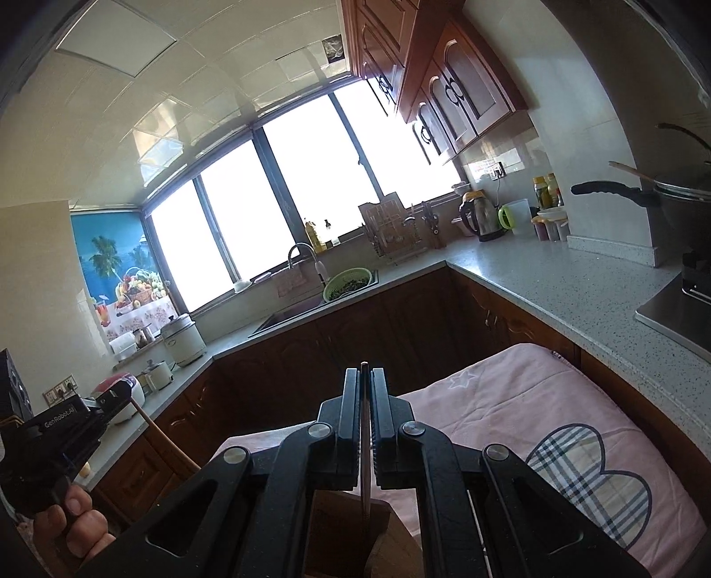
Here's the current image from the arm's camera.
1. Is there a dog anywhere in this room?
No, there is no dog in view.
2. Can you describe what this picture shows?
A tilted view of a kitchen with wooden cabinets, a speckled counter and a sink under wide windows, with black gripper jaws holding a thin stick in front of a pink cloth with a plaid heart.
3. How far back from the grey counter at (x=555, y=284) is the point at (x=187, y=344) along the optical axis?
35.8 inches
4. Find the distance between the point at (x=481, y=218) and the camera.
45.3 inches
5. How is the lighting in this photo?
Bright, overexposed windows with a dimmer interior.
